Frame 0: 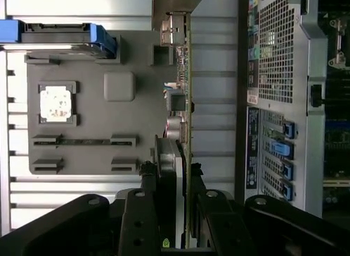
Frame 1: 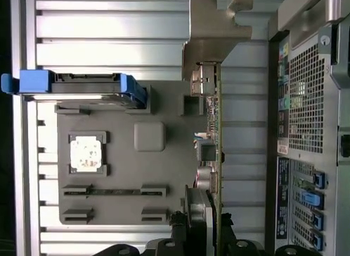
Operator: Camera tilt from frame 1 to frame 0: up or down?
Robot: Down
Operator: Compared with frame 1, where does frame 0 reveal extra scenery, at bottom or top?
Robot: Bottom
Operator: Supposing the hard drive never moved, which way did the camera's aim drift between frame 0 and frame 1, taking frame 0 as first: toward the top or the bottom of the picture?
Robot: The top
